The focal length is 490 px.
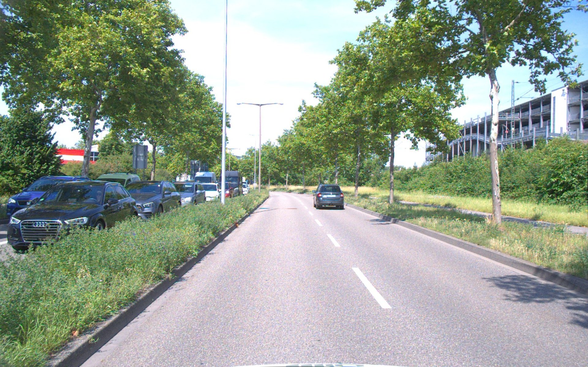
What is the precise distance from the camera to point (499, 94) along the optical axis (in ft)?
49.5

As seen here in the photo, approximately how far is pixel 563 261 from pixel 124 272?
7040mm

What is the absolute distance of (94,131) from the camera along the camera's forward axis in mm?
29574

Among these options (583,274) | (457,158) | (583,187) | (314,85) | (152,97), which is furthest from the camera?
(457,158)

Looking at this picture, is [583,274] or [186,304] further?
[583,274]

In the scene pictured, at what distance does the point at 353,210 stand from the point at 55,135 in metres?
24.1

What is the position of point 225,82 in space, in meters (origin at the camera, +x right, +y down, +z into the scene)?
(-3.17, -4.09, 21.54)

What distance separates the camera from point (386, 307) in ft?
20.7

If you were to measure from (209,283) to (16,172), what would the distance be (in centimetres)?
3255

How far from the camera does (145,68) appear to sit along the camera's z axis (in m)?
29.7

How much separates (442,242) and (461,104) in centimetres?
1587

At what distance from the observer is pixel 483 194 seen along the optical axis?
40.3 m

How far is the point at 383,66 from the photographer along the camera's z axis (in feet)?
56.1

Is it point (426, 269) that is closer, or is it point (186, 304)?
point (186, 304)

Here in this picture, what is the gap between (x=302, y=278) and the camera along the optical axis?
8.21 meters

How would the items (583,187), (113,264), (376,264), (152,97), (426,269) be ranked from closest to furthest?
1. (113,264)
2. (426,269)
3. (376,264)
4. (583,187)
5. (152,97)

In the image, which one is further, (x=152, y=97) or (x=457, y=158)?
(x=457, y=158)

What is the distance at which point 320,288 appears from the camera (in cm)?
743

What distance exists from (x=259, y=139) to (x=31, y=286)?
172ft

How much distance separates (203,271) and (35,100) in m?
24.3

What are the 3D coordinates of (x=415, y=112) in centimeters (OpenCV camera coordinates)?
(694, -386, 2943)

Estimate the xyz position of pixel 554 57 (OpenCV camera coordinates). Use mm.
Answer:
(8363, -3842, 16181)

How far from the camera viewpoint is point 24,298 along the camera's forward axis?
3.99 meters
